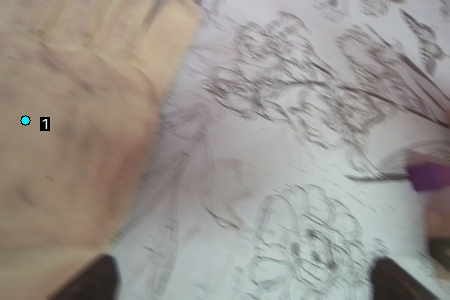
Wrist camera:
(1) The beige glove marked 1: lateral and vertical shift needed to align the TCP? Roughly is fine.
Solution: 14 cm left; 1 cm up
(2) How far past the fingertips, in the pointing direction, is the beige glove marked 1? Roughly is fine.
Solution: 9 cm
